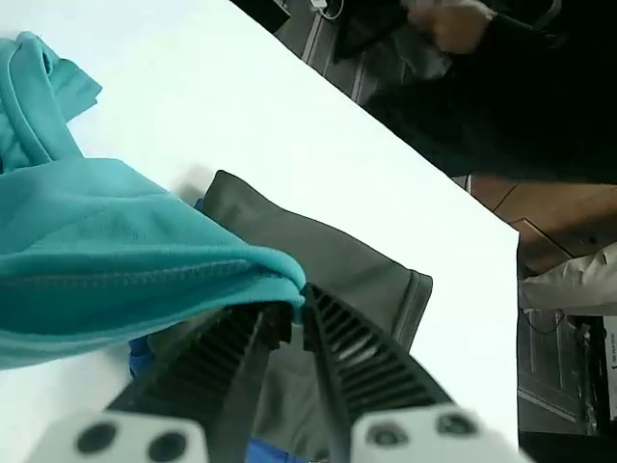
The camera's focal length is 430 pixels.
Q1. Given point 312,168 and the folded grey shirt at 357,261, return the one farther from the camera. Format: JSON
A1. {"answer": "point 312,168"}

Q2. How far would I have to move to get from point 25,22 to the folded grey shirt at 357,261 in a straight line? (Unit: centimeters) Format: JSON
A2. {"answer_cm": 27.7}

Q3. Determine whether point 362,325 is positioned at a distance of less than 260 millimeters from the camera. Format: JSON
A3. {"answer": true}

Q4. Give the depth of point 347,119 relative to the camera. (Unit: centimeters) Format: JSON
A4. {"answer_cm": 45.0}

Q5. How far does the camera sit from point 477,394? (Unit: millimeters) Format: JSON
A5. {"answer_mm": 443}

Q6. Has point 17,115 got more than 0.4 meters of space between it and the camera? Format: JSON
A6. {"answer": false}

